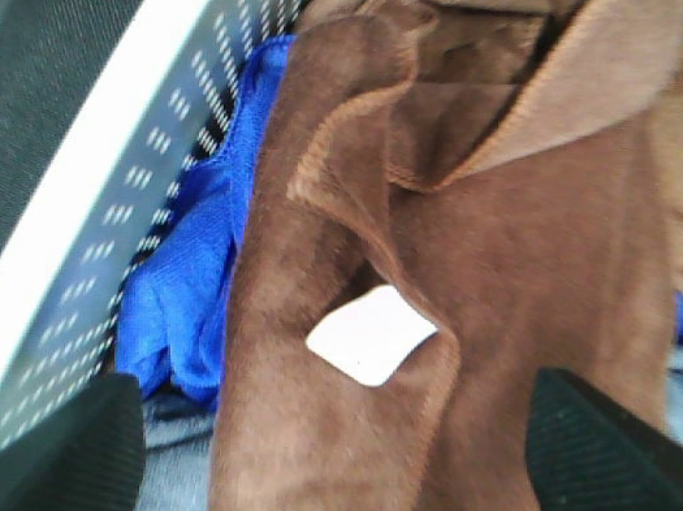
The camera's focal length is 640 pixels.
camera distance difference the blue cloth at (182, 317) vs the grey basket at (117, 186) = 6 cm
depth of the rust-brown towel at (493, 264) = 21 cm
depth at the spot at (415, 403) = 20 cm
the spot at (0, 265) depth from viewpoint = 12 cm
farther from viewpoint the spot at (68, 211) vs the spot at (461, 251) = The spot at (461, 251)
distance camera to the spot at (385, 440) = 20 cm
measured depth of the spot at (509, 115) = 20 cm
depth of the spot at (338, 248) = 19 cm
